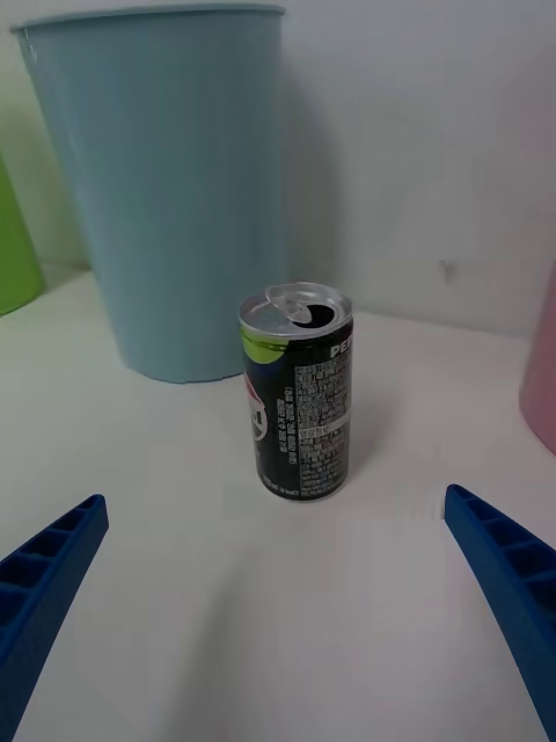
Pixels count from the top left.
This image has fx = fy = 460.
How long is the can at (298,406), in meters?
0.111 meters

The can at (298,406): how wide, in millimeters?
49 millimeters

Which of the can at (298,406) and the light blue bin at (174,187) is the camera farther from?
the light blue bin

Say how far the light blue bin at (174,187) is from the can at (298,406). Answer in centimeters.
15.2 centimeters

